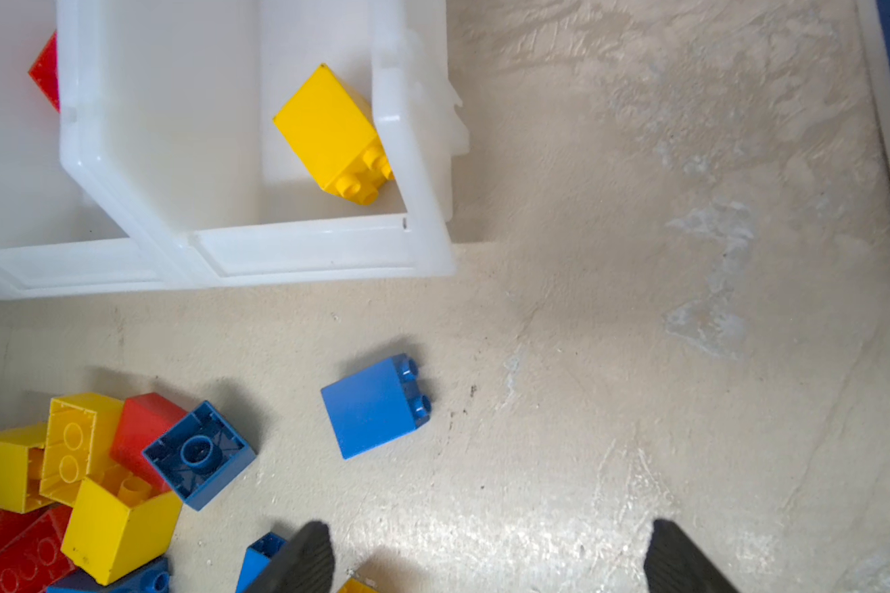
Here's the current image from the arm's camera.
Q1. Which direction, left or right, do you sweep the blue brick at [201, 453] to get it closer to the gripper, as the camera sees it?
A1. Right.

Q2. To push the yellow lego at [323, 120] toward the gripper, which side of it should your hand go on, right or left, as seen from the camera?
A2. Left.

Q3. Is nudging the yellow brick at [7, 453] to the right in the camera frame the way to close the gap between it and the gripper?
A3. Yes.

Q4. Sweeping left in the camera image, does the gripper travel away from or toward the yellow lego at [323, 120]?
A4. Toward.

Q5. Suppose the blue brick at [201, 453] leans over sideways onto the yellow brick at [7, 453]. Which side of the blue brick at [201, 453] should be propped, left or right, camera's view?
A5. Left.

